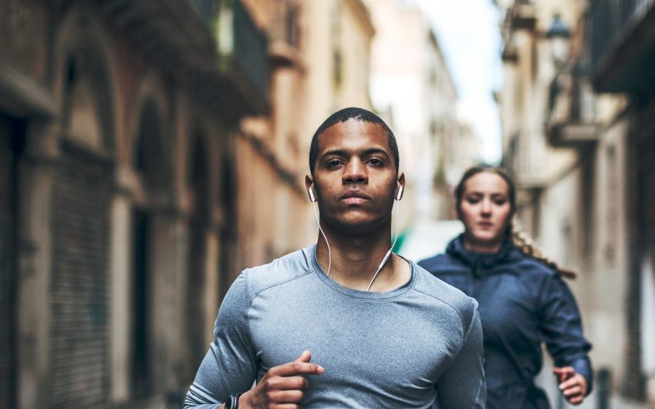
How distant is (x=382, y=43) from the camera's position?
55234 mm

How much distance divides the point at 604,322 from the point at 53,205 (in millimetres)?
11450

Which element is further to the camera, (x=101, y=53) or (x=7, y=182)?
(x=101, y=53)

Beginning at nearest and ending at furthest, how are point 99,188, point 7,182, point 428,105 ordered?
point 7,182
point 99,188
point 428,105

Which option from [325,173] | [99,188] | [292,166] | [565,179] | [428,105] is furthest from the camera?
[428,105]

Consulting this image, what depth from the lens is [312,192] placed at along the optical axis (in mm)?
2565

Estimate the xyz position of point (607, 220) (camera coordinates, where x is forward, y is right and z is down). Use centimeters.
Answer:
(1820, 482, 27)

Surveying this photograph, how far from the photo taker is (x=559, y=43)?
17752 mm

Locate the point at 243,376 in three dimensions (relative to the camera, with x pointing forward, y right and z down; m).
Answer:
(2.48, -0.20, 0.41)

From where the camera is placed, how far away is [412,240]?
15.0 metres

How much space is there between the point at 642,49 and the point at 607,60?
4.93 feet

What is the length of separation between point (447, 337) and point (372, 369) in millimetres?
218

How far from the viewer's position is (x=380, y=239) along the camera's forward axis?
8.21 feet

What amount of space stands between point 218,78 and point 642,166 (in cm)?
652

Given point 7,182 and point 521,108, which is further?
point 521,108

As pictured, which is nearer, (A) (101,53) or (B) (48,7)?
(B) (48,7)

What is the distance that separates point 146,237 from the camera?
48.8 feet

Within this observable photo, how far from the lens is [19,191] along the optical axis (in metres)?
9.50

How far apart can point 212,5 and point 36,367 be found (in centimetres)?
721

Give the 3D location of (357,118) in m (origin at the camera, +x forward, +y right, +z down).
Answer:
(2.48, 0.07, -0.20)

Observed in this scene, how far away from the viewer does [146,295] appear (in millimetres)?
14769

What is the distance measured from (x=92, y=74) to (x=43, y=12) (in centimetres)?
215

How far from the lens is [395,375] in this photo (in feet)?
7.85
